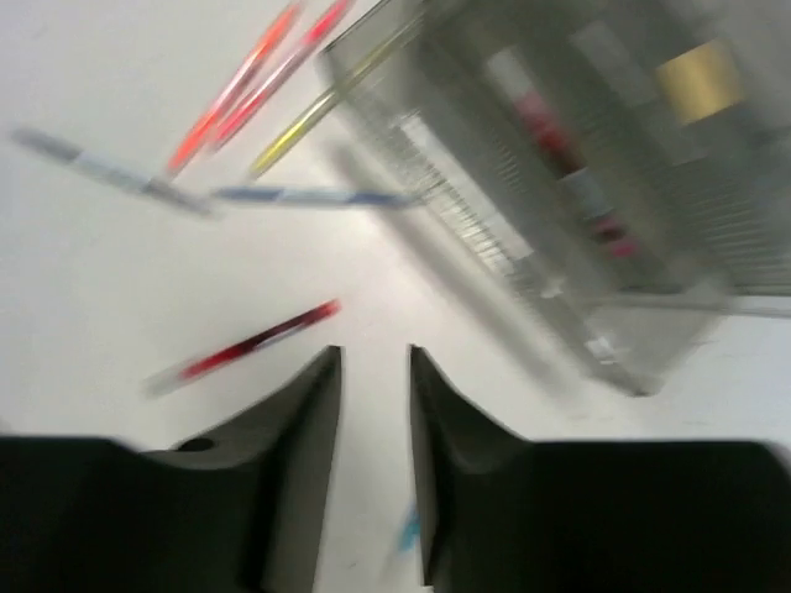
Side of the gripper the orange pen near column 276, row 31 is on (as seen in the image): left
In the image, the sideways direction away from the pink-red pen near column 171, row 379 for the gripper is right.
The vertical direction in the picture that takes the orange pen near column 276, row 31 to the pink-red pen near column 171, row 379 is down.
